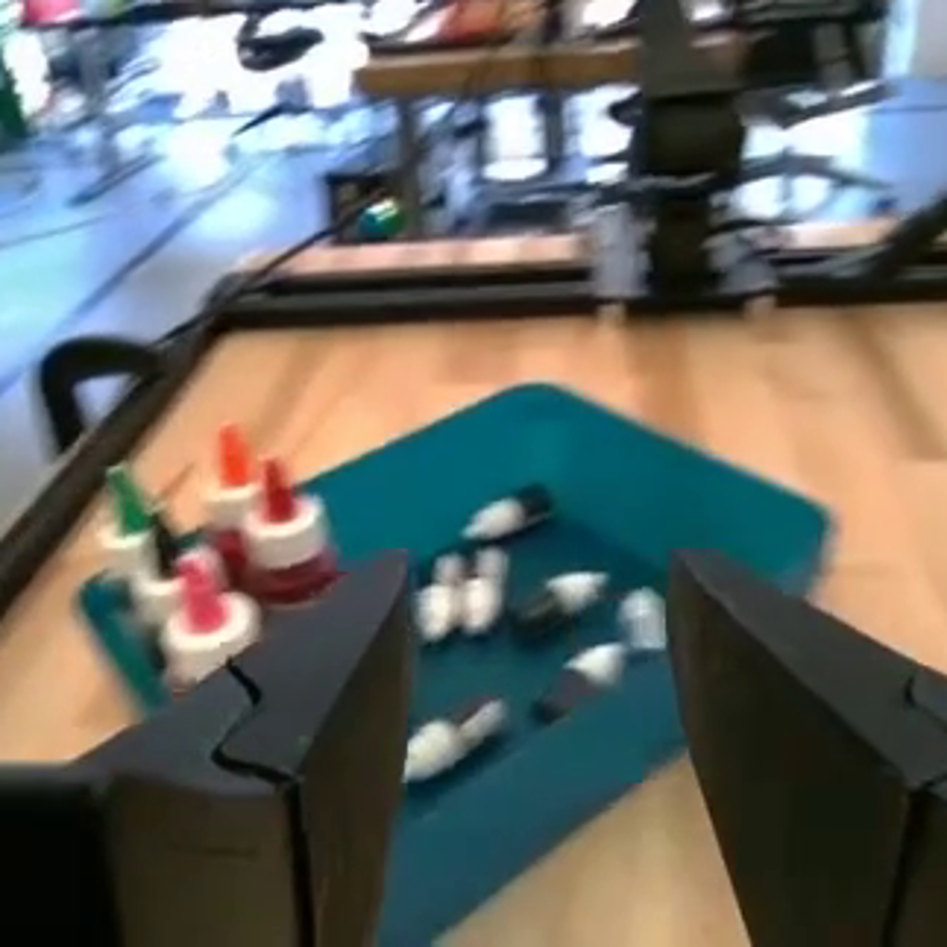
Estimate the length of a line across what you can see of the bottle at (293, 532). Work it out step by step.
Physical size ≈ 2.8 cm
Opposite edges: (248, 537), (327, 529)
Apparent size = √((327 - 248)² + (537 - 529)²) = 79 px
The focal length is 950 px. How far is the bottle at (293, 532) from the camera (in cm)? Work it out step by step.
Depth = focal length · physical size / apparent size = 950 · 2.8 / 79 = 33.7 cm
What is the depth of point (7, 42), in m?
4.249
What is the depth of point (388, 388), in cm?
64.9
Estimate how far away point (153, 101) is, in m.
4.456
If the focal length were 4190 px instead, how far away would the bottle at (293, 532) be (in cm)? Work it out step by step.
Depth = focal length · physical size / apparent size = 4190 · 2.8 / 79 = 148.5 cm
